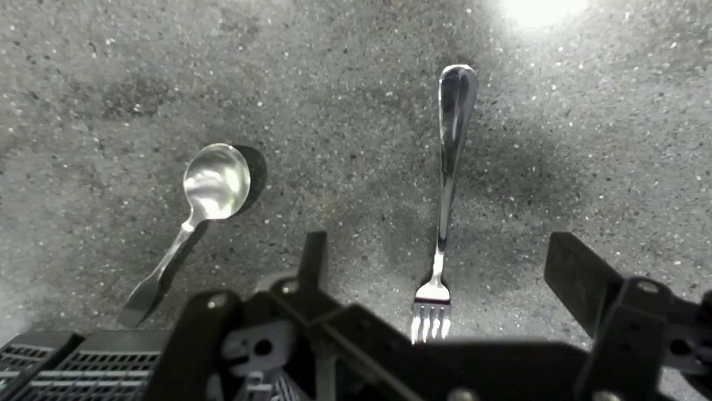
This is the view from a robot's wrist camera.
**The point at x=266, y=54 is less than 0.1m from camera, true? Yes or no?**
No.

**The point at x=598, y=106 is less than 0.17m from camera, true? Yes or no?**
No.

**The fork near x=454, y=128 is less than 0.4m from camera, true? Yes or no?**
Yes.

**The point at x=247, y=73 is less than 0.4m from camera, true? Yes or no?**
Yes.

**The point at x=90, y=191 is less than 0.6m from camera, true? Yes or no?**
Yes.

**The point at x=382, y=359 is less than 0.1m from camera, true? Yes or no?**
Yes.

